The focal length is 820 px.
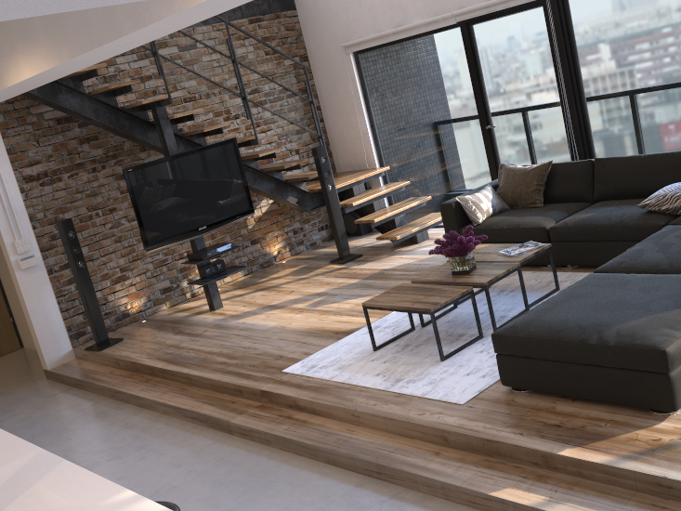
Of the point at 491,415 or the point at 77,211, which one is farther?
the point at 77,211

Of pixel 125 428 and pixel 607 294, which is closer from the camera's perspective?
pixel 607 294

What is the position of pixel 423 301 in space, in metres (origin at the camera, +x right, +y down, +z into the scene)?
(0.52, 0.29, 5.21)

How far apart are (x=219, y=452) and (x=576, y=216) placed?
126 inches

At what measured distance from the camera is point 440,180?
877 centimetres

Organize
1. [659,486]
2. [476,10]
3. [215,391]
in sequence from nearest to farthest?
1. [659,486]
2. [215,391]
3. [476,10]

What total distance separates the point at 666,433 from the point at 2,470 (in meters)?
2.78

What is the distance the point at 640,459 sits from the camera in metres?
3.47

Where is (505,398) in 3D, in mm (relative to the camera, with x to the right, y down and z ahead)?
(881, 760, 4375)

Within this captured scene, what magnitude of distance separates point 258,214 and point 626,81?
4105 mm

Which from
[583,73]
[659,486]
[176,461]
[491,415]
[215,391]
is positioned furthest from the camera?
[583,73]

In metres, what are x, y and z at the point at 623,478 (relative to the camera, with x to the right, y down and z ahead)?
(1.19, 0.94, 3.45)

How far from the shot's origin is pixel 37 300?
7.53 metres

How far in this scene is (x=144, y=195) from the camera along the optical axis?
718 centimetres

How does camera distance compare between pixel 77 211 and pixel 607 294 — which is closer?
pixel 607 294

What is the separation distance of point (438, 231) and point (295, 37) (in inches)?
111

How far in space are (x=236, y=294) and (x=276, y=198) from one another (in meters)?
1.13

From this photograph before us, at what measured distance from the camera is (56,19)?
13.1 ft

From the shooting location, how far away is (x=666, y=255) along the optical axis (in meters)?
4.84

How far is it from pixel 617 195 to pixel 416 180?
2.84m

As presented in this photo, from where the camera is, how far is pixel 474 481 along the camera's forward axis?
3.82 meters

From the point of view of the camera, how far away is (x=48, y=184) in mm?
7593

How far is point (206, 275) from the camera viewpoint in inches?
300
